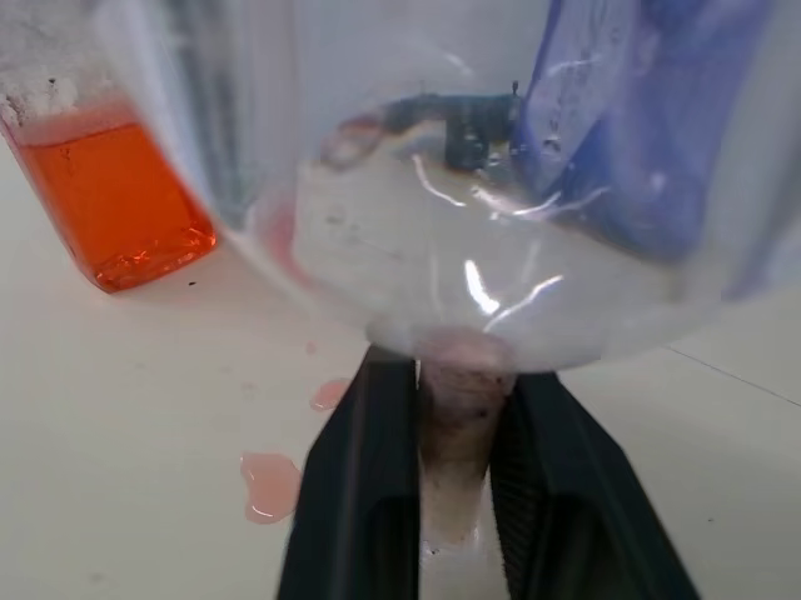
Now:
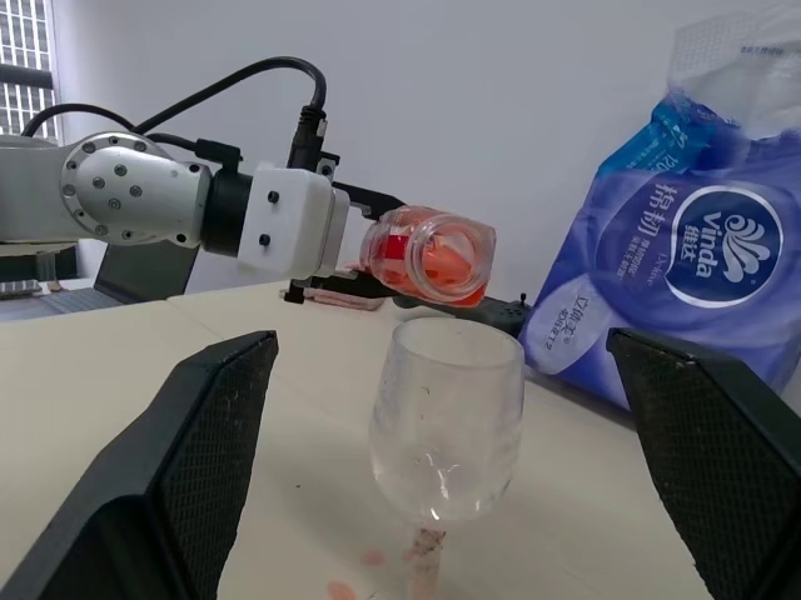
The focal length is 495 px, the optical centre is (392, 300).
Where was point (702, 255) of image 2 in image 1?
out of view
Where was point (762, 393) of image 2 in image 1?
on the gripper
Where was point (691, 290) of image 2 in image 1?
out of view
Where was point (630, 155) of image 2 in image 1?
out of view
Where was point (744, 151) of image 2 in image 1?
out of view
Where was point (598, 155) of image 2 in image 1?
out of view
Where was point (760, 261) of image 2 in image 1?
out of view
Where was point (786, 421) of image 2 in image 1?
on the gripper
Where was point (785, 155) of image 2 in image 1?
out of view
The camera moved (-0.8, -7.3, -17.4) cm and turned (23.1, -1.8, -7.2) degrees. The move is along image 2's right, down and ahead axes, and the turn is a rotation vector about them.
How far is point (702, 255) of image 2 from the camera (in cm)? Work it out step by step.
Match in image 1: out of view, so can't triangulate
Estimated depth ≈ 49.2 cm
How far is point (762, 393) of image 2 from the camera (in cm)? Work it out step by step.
Match in image 1: it moves with the camera, so can't triangulate
Estimated depth ≈ 6.9 cm
